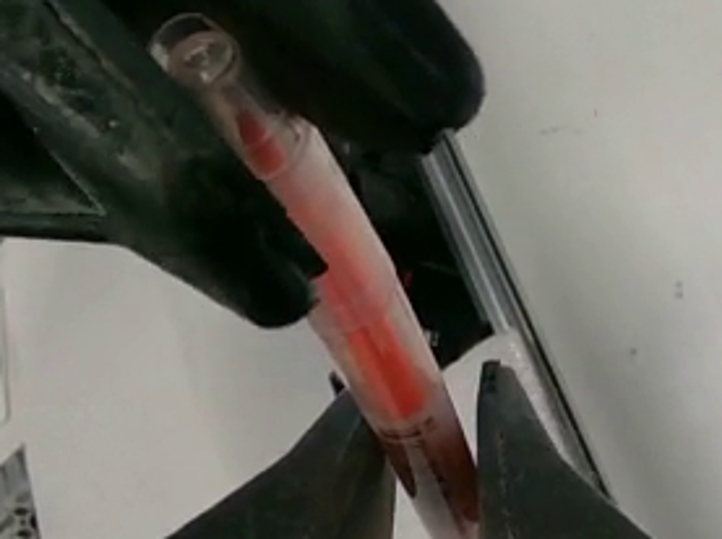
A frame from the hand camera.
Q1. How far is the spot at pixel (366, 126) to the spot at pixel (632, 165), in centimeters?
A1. ~49.8 centimeters.

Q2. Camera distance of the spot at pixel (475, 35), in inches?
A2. ~25.7 inches.

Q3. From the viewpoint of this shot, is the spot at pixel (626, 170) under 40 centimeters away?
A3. No.

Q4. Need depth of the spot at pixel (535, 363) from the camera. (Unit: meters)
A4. ~0.568 meters.

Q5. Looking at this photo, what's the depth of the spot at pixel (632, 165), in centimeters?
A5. ~54.9 centimeters.

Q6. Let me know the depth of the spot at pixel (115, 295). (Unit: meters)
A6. ~0.881 meters.

